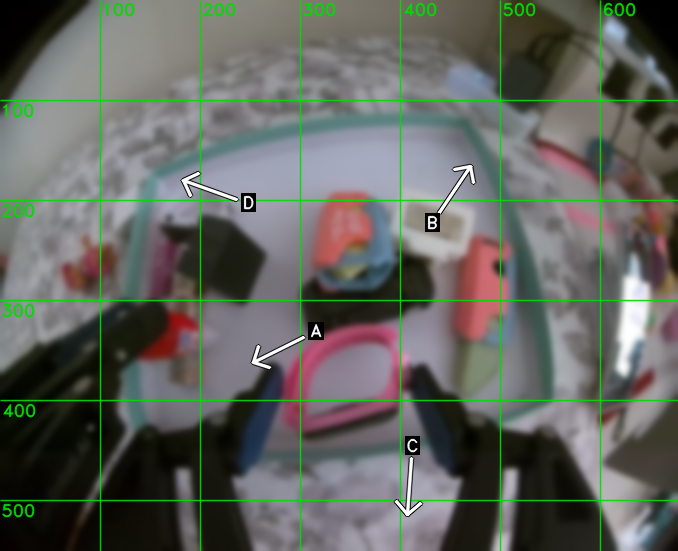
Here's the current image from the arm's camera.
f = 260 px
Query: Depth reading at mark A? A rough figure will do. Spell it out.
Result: Sixteen centimetres.
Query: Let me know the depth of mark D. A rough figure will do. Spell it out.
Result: Twenty centimetres.
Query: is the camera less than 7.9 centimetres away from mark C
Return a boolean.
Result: False
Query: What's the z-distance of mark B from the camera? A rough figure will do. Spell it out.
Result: Nineteen centimetres.
